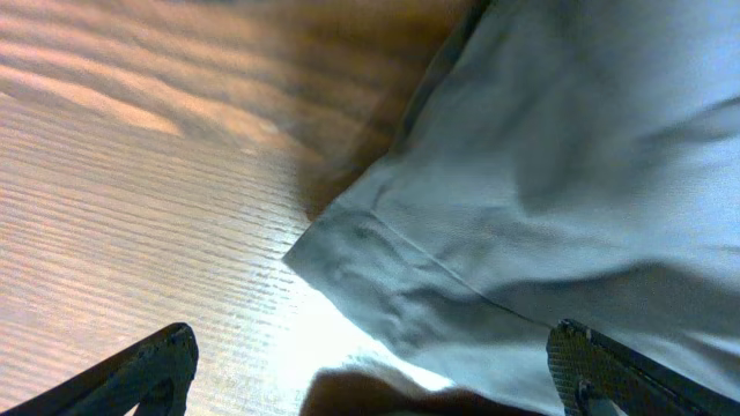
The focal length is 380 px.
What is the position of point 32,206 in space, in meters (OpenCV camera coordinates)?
(-0.150, -0.001, 0.164)

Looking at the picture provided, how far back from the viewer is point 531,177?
5.48 inches

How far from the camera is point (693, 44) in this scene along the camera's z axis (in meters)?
0.125

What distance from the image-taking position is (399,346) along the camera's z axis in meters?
0.159

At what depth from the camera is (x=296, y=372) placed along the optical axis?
167 mm

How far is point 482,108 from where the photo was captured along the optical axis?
136 millimetres

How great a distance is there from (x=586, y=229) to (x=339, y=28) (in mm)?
118

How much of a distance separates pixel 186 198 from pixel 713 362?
221 millimetres

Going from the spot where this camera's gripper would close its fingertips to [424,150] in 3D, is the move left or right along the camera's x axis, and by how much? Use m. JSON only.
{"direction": "right", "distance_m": 0.020}

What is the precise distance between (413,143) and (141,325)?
14.7cm

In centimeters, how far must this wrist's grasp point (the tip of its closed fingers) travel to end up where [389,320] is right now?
6.4

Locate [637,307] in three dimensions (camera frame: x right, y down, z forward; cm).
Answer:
(10.3, 3.9, 14.5)

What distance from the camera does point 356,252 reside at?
0.153 meters

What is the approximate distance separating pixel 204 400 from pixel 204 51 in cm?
15.5

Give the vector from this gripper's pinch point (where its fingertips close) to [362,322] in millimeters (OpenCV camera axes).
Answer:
(-3, 15, 64)

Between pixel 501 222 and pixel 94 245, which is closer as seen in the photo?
pixel 501 222

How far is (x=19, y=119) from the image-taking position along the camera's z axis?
156 mm

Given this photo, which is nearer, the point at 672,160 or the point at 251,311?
the point at 672,160

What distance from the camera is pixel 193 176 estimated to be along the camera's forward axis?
0.153 meters

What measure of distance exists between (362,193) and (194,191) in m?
0.070

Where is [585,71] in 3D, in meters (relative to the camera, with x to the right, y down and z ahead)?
(0.074, -0.048, 0.130)

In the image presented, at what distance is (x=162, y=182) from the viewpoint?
155mm

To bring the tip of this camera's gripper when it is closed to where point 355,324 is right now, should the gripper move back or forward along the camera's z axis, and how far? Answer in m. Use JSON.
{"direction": "forward", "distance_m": 0.064}

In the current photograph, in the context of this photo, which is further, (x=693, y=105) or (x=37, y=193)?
(x=37, y=193)
